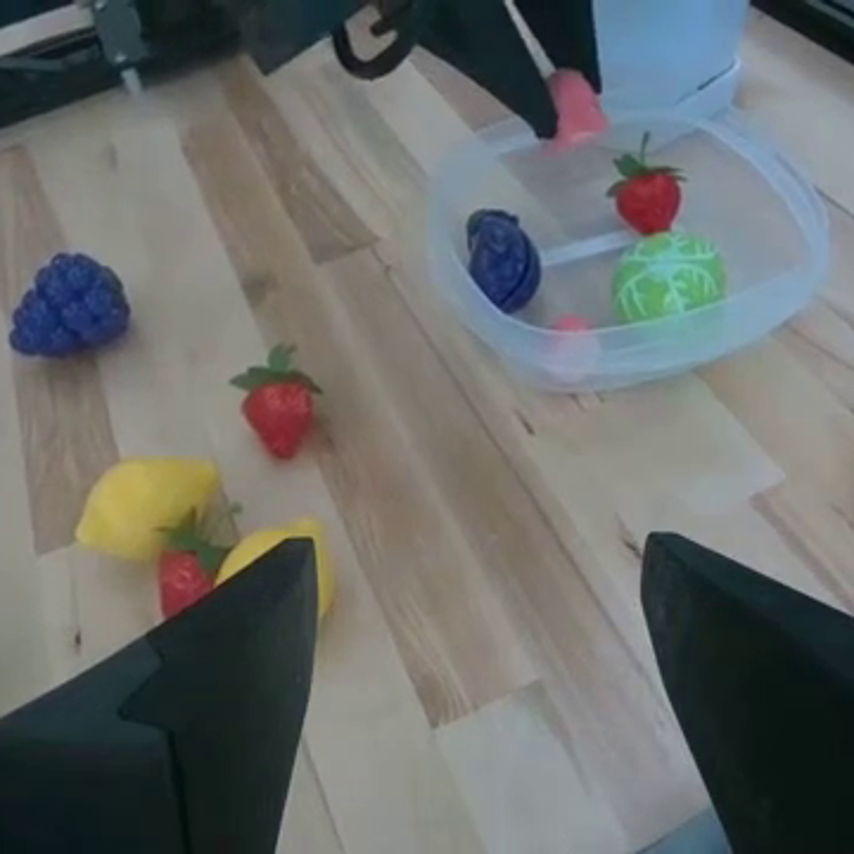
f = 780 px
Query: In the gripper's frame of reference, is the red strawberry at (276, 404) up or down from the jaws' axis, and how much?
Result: down: 55 millimetres
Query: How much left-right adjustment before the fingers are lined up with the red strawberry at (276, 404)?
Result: left: 71 millimetres
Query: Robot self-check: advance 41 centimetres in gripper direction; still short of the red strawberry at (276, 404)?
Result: no
